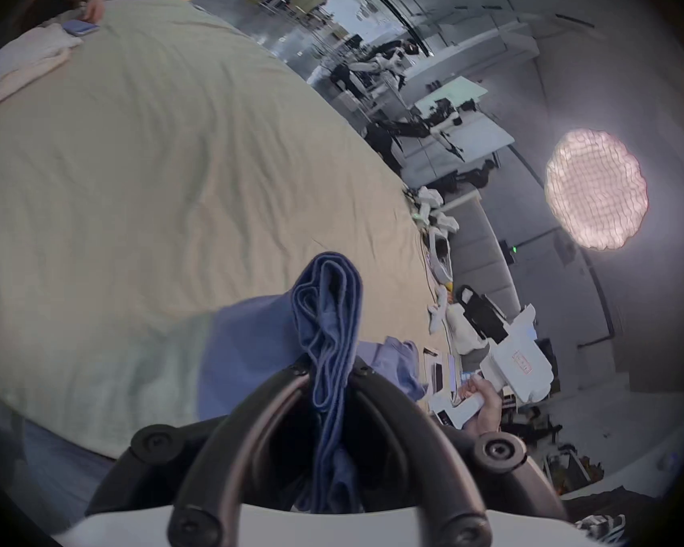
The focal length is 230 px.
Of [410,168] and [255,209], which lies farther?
[410,168]

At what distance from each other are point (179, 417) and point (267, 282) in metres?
0.210

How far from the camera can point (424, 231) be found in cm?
112.9

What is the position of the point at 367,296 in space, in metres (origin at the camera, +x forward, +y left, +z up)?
(0.506, -0.056, -0.051)

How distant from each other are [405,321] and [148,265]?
0.604 metres

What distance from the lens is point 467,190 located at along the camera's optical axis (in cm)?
316.3

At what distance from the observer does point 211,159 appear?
11.32 inches

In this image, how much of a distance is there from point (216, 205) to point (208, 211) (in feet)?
0.059

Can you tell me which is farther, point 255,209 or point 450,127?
point 450,127

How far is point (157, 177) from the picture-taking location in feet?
0.697

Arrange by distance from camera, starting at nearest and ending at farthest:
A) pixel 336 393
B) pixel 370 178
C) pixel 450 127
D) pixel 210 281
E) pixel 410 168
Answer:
1. pixel 336 393
2. pixel 210 281
3. pixel 370 178
4. pixel 450 127
5. pixel 410 168

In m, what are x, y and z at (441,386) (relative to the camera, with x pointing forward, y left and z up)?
(0.684, -0.344, -0.393)

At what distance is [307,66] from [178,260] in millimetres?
3775

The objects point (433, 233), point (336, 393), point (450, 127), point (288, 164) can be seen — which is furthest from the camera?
point (450, 127)

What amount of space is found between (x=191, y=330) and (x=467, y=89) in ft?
15.208

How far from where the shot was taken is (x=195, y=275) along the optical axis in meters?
0.231

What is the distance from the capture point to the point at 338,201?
1.814ft

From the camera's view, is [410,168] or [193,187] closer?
[193,187]

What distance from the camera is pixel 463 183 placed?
324.4cm

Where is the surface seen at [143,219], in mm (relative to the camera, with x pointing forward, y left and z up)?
(191, 229, 59)

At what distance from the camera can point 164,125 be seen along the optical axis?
226 mm

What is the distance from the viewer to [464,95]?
2.622 meters

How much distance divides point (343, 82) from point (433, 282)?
3.572 metres
